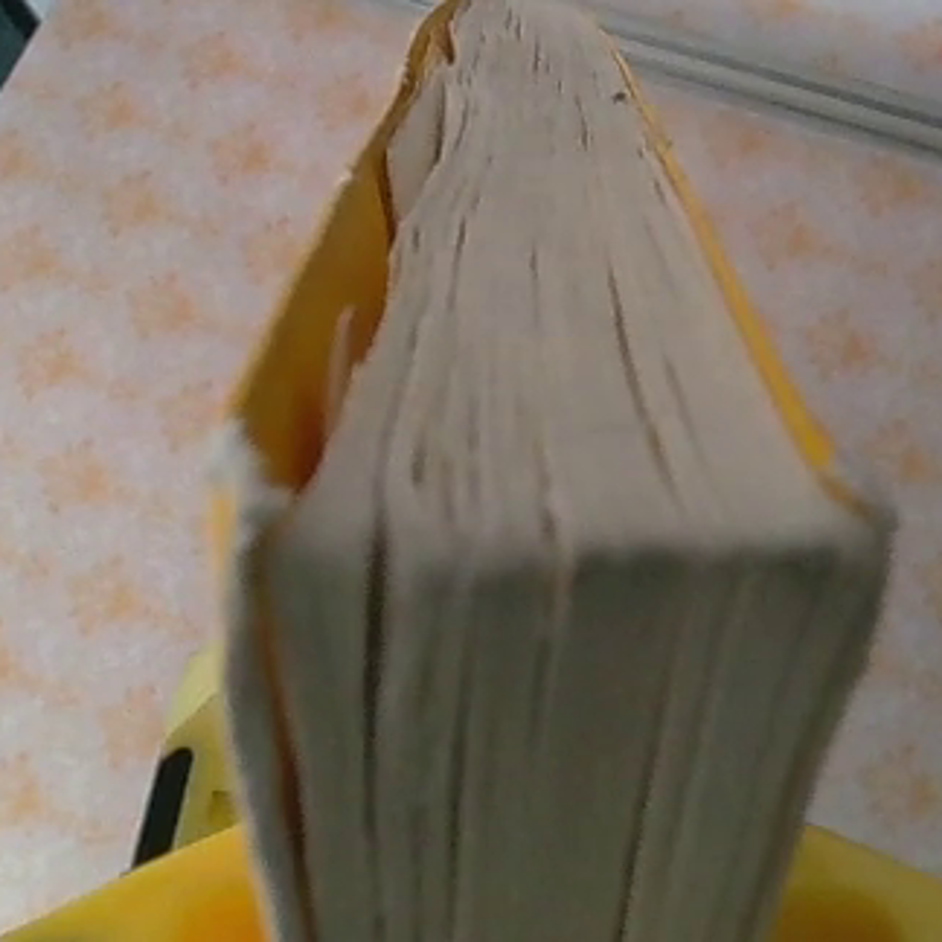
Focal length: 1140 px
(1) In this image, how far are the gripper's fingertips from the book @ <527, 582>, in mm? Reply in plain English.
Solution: The Euclidean distance from the gripper fingertips to the book @ <527, 582> is 55 millimetres.
